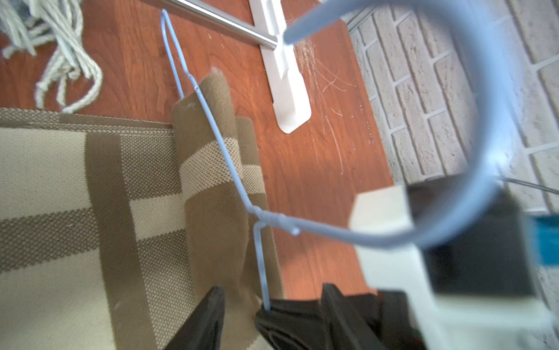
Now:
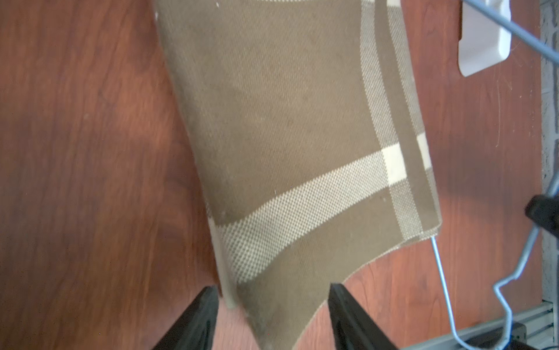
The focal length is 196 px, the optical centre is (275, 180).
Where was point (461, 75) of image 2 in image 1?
[284, 133]
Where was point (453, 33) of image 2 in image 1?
[264, 99]
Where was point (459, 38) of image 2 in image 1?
[272, 101]
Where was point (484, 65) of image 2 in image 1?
[296, 125]
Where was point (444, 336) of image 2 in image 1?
out of view
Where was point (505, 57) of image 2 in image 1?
[307, 118]
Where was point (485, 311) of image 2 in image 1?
hidden
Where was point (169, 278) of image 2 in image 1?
out of view
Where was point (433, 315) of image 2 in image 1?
out of view
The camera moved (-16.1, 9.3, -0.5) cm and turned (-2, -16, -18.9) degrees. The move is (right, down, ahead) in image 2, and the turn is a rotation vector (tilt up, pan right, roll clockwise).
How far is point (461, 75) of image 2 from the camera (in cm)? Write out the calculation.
Same point in image 1: (284, 133)
Lens distortion: small, but non-square pixels can throw off triangulation
Estimated depth ≈ 30.0 cm
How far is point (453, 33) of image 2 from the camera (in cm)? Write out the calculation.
Same point in image 1: (264, 99)
Lens distortion: small, but non-square pixels can throw off triangulation
Estimated depth ≈ 29.2 cm
